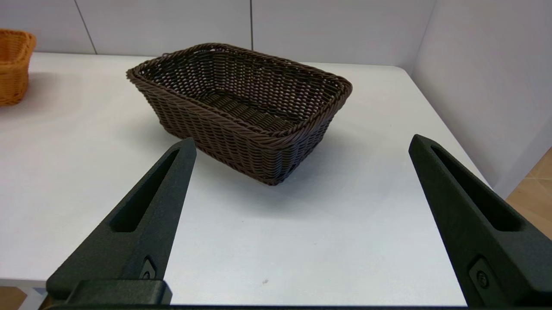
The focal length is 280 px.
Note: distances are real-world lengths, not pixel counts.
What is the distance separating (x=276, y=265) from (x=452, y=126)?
45.9 centimetres

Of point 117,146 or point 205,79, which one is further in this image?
point 205,79

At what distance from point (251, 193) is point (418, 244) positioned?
0.209 metres

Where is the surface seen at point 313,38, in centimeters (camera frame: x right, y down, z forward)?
(8.9, -28.7, 67.6)

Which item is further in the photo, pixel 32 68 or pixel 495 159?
pixel 32 68

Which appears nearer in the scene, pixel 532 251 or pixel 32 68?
pixel 532 251

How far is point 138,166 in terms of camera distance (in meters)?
0.410

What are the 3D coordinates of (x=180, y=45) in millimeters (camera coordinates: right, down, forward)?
(-242, -283, 702)

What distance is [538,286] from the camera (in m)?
0.062

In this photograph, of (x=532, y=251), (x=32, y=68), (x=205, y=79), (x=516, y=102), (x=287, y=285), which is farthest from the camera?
(x=32, y=68)

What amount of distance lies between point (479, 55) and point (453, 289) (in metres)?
0.404

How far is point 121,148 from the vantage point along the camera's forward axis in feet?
1.462

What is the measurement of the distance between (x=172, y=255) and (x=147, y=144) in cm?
22.7

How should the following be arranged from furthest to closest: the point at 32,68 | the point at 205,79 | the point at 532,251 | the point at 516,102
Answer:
the point at 32,68, the point at 205,79, the point at 516,102, the point at 532,251

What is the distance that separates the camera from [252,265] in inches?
11.49

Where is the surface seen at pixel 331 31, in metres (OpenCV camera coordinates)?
(0.131, -0.299, 0.662)

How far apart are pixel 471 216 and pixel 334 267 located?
0.231 m

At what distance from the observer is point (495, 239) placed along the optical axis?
7.2 centimetres

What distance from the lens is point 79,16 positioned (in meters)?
0.669

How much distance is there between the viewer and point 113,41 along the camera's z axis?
0.706 meters

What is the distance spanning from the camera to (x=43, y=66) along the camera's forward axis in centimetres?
71.3

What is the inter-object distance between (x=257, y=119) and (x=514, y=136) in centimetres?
39.1

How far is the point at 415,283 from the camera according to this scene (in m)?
0.278
